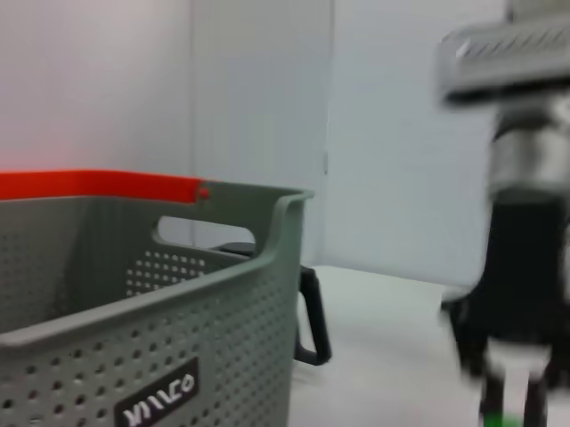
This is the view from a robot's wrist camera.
What's the z-distance of the spot at column 139, row 14 from the camera? No need to be exact. Use a full sentence. The z-distance from the camera to the spot at column 139, row 14 is 58 cm.
What's the depth of the spot at column 35, row 307 in this frame? No need to be exact. Use a full sentence. The spot at column 35, row 307 is at a depth of 48 cm.
distance from the spot at column 388, row 79 to the spot at column 35, row 307? No need to be exact. Use a full sentence. The direct distance between the spot at column 388, row 79 and the spot at column 35, row 307 works out to 66 cm.
Depth check: which is nearer the camera, the spot at column 297, row 197 or the spot at column 60, row 34? Use a full sentence. Between the spot at column 297, row 197 and the spot at column 60, row 34, the one that comes first in depth is the spot at column 297, row 197.
Straight-line distance, the spot at column 139, row 14 to the spot at column 297, row 197? No need to be exact. Use a full sentence. In the real scene, the spot at column 139, row 14 and the spot at column 297, row 197 are separated by 33 cm, point to point.
What's the distance from my viewpoint to the spot at column 461, row 212? No need to be exact. Use a full sentence. From where the picture was taken, the spot at column 461, row 212 is about 88 cm away.
The spot at column 443, row 163 is how far from the camera? No need to be exact. Use a full sentence. The camera depth at the spot at column 443, row 163 is 88 cm.
How much distance lies between the spot at column 461, row 212 and the spot at column 60, row 34, point to point? No need to be exact. Use a full sentence. The real-world distance between the spot at column 461, row 212 and the spot at column 60, row 34 is approximately 64 cm.
